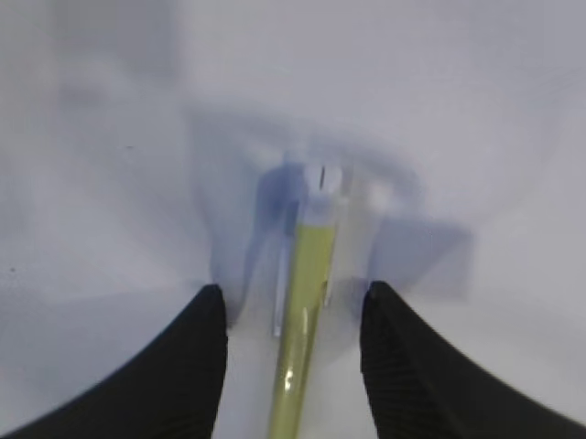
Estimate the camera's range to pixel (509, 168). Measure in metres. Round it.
0.11
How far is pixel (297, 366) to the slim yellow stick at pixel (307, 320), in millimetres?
14
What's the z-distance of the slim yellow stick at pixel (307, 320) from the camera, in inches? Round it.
5
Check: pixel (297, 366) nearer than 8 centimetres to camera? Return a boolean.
false
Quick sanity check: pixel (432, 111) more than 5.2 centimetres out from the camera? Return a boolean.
true
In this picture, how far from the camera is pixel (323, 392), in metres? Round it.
0.13
